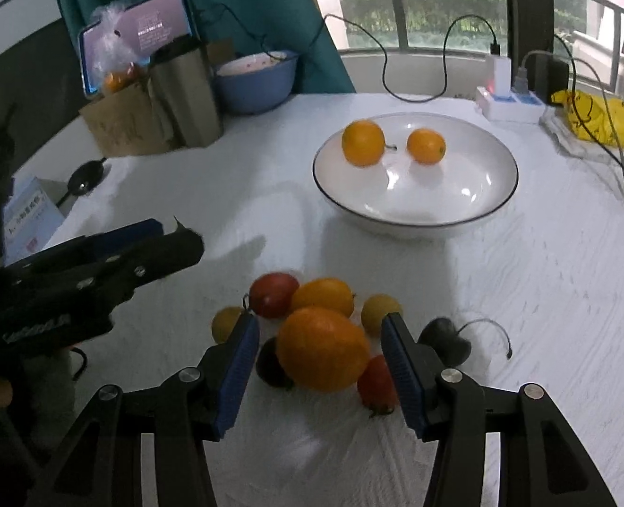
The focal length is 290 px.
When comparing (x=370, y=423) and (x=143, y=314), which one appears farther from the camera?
(x=143, y=314)

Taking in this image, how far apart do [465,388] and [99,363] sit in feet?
0.835

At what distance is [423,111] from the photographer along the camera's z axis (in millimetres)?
341

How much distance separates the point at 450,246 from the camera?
189 millimetres

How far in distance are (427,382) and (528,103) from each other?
39.1cm

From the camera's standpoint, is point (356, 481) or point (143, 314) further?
point (143, 314)

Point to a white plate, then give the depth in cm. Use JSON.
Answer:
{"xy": [441, 198], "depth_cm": 21.6}

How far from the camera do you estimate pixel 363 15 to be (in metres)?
1.398

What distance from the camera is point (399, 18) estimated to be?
4.264 feet

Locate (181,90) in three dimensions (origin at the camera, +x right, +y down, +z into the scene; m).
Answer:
(-0.176, -0.215, 0.315)

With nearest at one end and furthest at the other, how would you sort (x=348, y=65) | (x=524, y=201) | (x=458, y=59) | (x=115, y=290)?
(x=115, y=290) < (x=524, y=201) < (x=458, y=59) < (x=348, y=65)

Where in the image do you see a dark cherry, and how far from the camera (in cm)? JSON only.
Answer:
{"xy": [444, 346], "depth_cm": 12.8}

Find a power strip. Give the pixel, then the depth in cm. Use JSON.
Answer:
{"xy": [507, 105], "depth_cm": 27.4}

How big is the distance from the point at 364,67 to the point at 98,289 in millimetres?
1974

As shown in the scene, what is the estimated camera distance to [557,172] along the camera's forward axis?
0.681ft

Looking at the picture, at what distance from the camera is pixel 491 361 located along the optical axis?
13.2 centimetres

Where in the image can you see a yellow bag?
(602,119)

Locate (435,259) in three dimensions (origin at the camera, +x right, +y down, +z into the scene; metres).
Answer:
(0.084, 0.005, 0.186)

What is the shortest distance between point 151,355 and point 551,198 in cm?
35.4

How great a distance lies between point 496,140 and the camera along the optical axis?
214mm

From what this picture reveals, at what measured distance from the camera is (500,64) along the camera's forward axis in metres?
0.253
